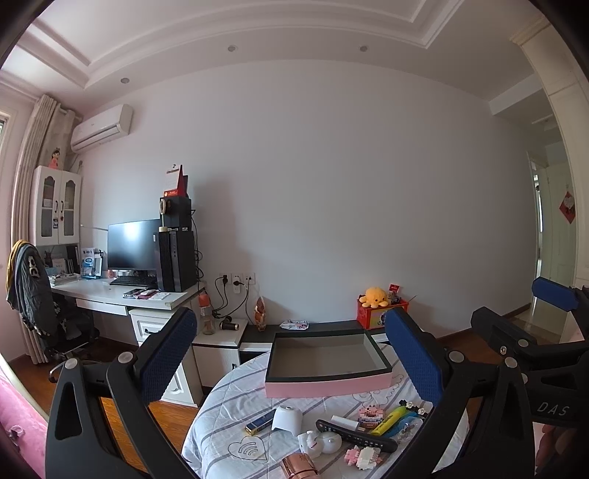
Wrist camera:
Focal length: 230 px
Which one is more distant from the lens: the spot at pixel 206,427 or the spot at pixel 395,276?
spot at pixel 395,276
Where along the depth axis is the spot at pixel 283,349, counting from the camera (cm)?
64
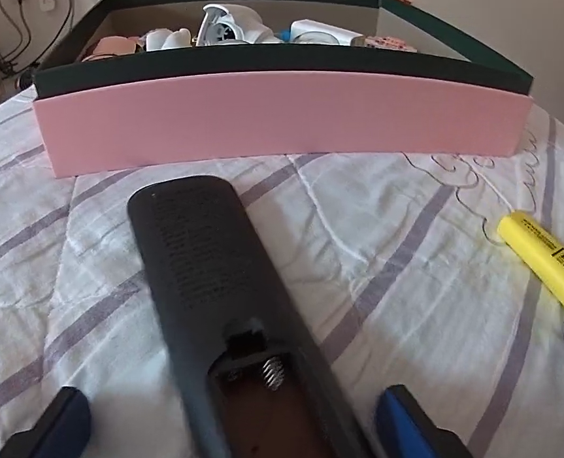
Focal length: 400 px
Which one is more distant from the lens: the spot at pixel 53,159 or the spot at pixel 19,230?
spot at pixel 53,159
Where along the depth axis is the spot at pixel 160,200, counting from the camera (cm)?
15
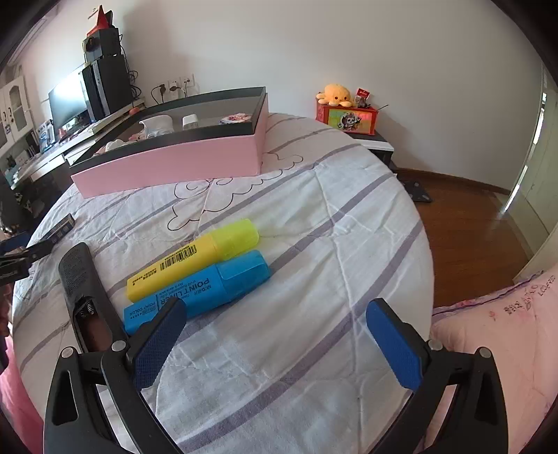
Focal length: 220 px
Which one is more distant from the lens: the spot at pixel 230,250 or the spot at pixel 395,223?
spot at pixel 395,223
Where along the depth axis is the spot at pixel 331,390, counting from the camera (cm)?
9
